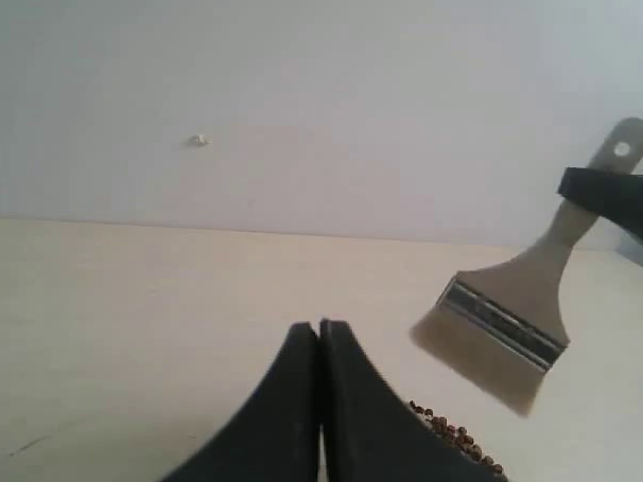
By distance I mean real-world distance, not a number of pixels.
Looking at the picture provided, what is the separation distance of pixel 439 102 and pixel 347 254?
27.0 centimetres

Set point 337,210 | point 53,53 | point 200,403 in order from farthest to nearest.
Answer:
point 337,210 → point 53,53 → point 200,403

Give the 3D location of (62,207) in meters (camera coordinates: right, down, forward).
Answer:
(-0.324, -0.043, 0.650)

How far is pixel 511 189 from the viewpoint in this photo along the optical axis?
0.923 meters

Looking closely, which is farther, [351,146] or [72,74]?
[351,146]

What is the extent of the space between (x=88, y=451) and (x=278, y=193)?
0.457 m

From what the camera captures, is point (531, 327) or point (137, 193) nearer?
point (531, 327)

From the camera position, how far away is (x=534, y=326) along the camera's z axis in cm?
23.9

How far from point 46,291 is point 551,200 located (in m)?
0.837

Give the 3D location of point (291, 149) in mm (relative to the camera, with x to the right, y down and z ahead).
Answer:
(-43, -128, 729)

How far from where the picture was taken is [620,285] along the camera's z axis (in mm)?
916

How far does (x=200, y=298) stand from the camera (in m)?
0.569

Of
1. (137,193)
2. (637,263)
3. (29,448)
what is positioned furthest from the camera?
(637,263)

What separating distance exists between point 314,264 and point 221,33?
0.319 metres

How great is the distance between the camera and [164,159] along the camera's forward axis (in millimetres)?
670

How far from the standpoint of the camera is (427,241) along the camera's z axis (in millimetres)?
898

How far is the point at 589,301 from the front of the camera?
80.9 centimetres

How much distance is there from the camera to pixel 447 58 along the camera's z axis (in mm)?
756

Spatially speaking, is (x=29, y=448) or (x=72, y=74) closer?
(x=29, y=448)

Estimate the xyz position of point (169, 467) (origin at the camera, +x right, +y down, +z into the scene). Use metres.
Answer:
(-0.104, 0.154, 0.364)

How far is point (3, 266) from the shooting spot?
0.535m

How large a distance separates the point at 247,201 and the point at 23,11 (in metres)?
0.343

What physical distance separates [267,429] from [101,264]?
0.562 meters
